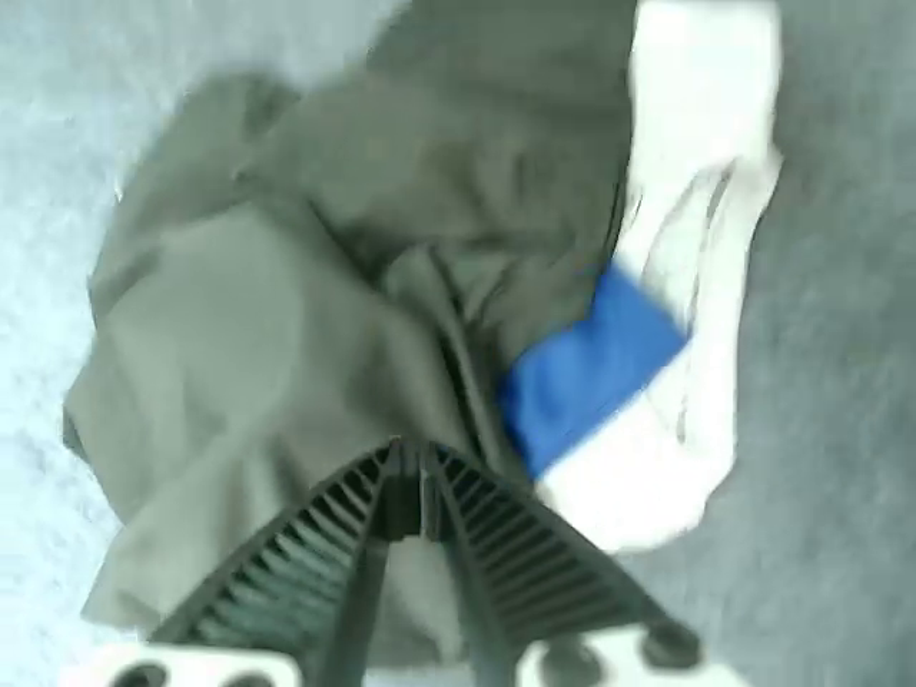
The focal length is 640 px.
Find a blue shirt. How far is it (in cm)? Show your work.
Position in the image: (588, 365)
Opposite edges: (514, 442), (653, 300)
Apparent size = sqrt((653 - 514)^2 + (442 - 300)^2) = 199 px
Actual size: about 7.8 cm
Depth = focal length * actual size / apparent size = 640 * 7.8 / 199 = 25.1 cm
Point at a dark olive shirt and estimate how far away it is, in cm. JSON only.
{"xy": [286, 286], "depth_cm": 23.3}
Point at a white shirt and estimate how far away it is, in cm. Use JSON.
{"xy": [702, 173], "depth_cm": 25.4}
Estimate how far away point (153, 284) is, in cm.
25.6
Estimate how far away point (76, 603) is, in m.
0.331
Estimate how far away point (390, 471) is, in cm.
11.9
